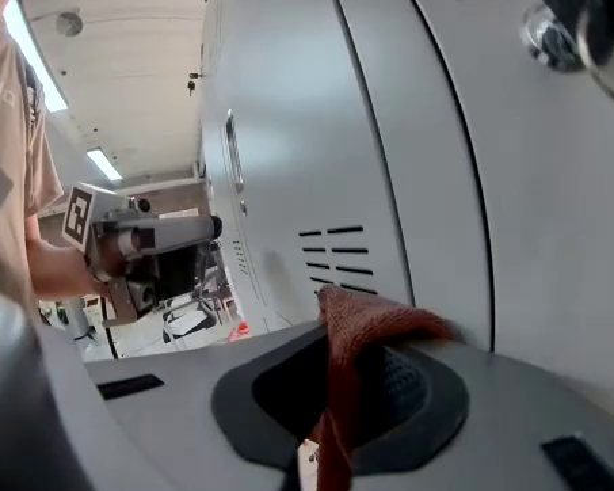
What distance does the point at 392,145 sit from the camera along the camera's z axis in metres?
0.067

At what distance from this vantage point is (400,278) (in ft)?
0.272

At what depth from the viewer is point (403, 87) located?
54 mm

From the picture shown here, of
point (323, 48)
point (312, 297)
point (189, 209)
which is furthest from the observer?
point (189, 209)

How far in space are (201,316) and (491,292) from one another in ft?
6.783

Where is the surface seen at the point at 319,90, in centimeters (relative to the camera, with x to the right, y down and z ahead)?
(0.3, -8.1, 9.0)

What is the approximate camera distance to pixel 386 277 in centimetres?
9.0

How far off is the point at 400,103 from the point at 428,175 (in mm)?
29

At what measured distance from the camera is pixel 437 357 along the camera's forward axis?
64mm

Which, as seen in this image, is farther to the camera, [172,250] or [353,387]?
[172,250]

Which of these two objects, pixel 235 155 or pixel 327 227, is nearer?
pixel 327 227

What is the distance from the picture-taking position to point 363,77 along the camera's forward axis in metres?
0.066

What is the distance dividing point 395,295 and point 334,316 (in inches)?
1.39

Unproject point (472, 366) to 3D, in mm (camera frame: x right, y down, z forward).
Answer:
(54, 45, 53)

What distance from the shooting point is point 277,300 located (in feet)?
0.826

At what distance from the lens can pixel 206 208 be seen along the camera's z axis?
4.307 metres

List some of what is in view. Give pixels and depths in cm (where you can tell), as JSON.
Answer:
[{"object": "cloth", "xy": [350, 372], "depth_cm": 8.7}, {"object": "door lock", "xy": [550, 34]}]

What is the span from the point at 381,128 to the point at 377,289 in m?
0.074
